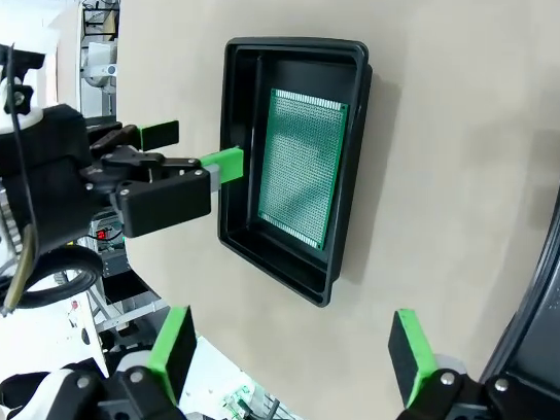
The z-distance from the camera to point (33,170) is 179 mm.
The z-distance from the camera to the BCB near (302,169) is 301 mm.
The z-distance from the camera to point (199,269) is 459 mm.
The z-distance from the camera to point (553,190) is 170 mm.
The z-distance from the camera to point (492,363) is 177 mm.
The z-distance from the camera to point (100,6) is 2575 mm.
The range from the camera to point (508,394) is 78 mm.
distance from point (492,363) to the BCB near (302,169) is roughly 204 mm
